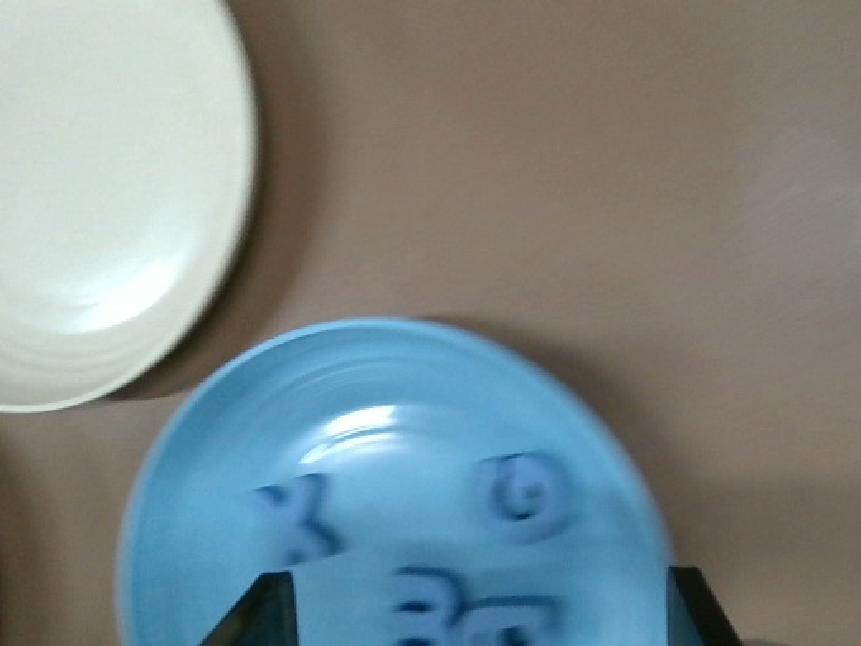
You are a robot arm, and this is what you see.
How far must the fingertips go to be at the plate located at (123, 95)? No need to be exact. Reply in plain English.
approx 10 in
